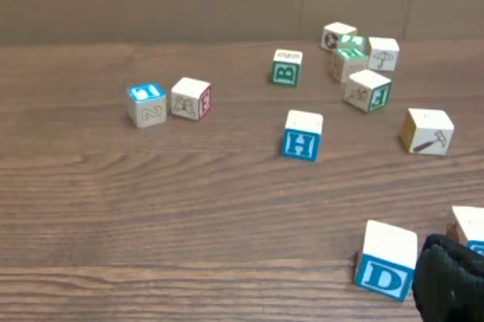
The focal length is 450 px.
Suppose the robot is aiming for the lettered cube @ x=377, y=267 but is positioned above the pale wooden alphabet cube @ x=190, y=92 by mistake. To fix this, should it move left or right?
right

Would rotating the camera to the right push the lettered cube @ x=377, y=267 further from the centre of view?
no

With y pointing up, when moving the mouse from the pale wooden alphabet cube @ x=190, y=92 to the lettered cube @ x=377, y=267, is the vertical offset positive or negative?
negative

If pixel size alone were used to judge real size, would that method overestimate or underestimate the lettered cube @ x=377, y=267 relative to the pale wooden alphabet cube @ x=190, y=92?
overestimate

